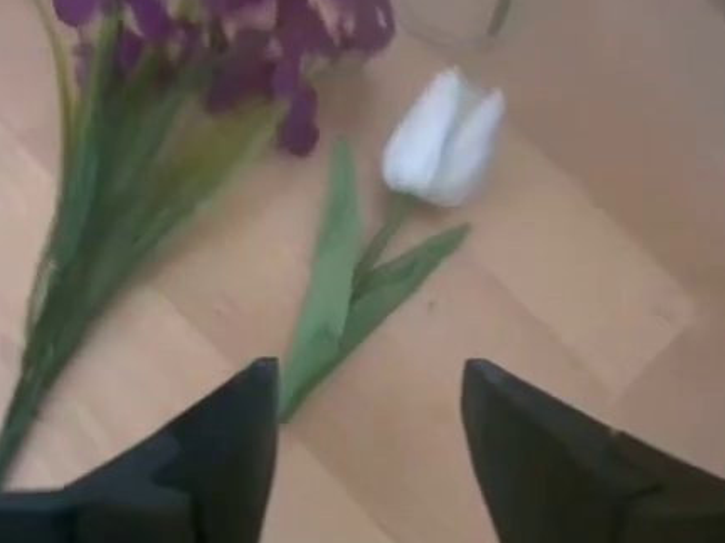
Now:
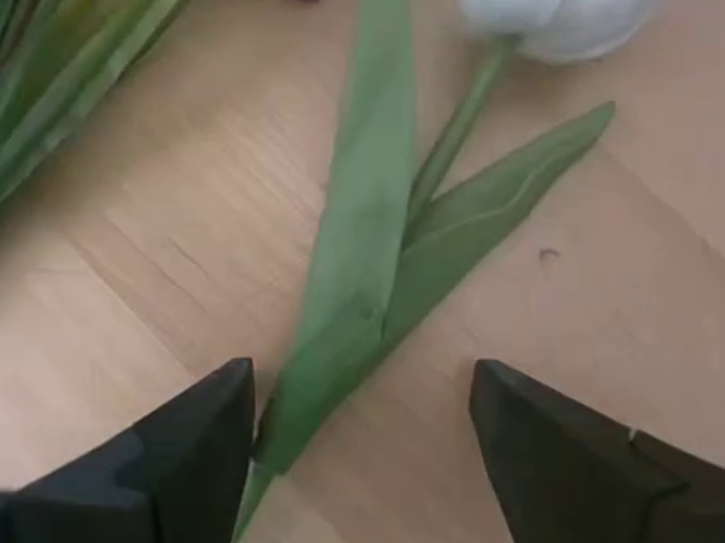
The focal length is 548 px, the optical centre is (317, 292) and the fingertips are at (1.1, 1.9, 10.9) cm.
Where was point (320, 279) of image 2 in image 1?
[307, 318]
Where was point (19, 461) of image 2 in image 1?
[136, 421]
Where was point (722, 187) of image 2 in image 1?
[527, 271]
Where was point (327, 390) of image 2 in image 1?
[306, 380]
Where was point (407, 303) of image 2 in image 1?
[353, 332]
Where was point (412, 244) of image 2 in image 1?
[357, 299]
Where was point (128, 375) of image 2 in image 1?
[197, 370]
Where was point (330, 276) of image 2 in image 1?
[311, 315]
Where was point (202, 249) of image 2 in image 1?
[240, 299]
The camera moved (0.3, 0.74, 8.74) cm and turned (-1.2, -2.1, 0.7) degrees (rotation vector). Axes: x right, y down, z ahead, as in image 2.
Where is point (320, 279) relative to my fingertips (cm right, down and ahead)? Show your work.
In image 1: (307, 318)
Lens distortion: small
With the camera's turn undone = (307, 318) rotated by (1.2, 2.1, -0.7) degrees = (327, 307)
Disparity in y = 307 − 279 = 28 px
Pixels from centre = 307 − 292 = 15 px
Depth = (focal length × move down − pixels from centre × move ahead) / disparity = (548 × 0.74 − 15 × 8.74) / 28 = (405.52 − 131.1) / 28 = 274.42 / 28 = 9.8 cm
Right of the camera = (x − centre x) × depth / focal length = (320 − 317) × 9.8 / 548 = 0.1 cm
Down from the camera = (y − centre y) × depth / focal length = (279 − 292) × 9.8 / 548 = -0.2 cm
Offset = (right, down, depth) − fingertips = (0.1, -0.2, 9.8) − (1.1, 1.9, 10.9) = (-1.0, -2.1, -1.1) cm
Would the fingertips close on that exact spot? no
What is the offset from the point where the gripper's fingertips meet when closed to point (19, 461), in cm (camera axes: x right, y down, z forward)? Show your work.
In image 1: (136, 421)
Lens distortion: small
With the camera's turn undone = (136, 421) rotated by (1.2, 2.1, -0.7) degrees = (160, 410)
Disparity in x = 160 − 19 = 141 px
Pixels from centre = 160 − 317 = -157 px
Depth = (focal length × move right − pixels from centre × move ahead) / disparity = (548 × 0.3 − (-157) × 8.74) / 141 = (164.4 − (-1372.18)) / 141 = 1536.58 / 141 = 10.9 cm
Right of the camera = (x − centre x) × depth / focal length = (19 − 317) × 10.9 / 548 = -5.9 cm
Down from the camera = (y − centre y) × depth / focal length = (461 − 292) × 10.9 / 548 = 3.4 cm
Offset = (right, down, depth) − fingertips = (-5.9, 3.4, 10.9) − (1.1, 1.9, 10.9) = (-7.0, 1.5, 0.0) cm
Would the fingertips close on that exact spot? no
